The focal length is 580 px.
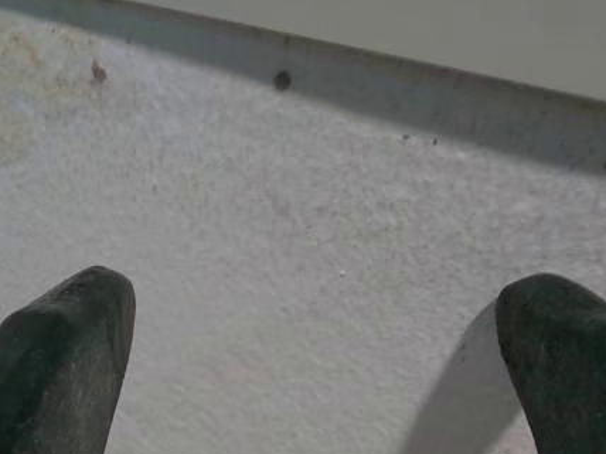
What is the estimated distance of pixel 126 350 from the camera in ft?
0.33

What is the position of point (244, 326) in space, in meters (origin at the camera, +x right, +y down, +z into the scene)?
(-0.015, 0.024, 0.140)

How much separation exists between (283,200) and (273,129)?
1.5 centimetres

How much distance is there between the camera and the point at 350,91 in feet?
0.35

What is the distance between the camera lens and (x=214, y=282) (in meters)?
0.14

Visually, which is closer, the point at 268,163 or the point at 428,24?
the point at 428,24

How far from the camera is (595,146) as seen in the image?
0.09 m

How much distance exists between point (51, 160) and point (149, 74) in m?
0.05

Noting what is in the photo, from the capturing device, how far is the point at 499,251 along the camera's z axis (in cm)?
10.3

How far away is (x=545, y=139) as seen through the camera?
0.09 metres

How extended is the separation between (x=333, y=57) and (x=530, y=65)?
33 mm

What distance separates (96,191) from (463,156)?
0.10 meters

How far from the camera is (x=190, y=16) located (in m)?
0.12

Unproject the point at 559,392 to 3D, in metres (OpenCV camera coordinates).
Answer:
(0.037, 0.024, 0.083)

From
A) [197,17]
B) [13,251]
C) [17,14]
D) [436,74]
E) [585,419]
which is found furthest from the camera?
[13,251]

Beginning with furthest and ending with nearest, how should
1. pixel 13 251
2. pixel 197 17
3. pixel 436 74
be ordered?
pixel 13 251
pixel 197 17
pixel 436 74

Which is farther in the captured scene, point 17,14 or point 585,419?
point 17,14

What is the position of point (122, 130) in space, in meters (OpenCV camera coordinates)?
(-0.044, -0.023, 0.140)

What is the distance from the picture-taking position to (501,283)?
105 millimetres

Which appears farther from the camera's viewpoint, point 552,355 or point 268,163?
point 268,163

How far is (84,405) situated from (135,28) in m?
0.09

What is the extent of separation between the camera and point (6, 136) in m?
0.17

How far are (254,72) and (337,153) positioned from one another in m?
0.02
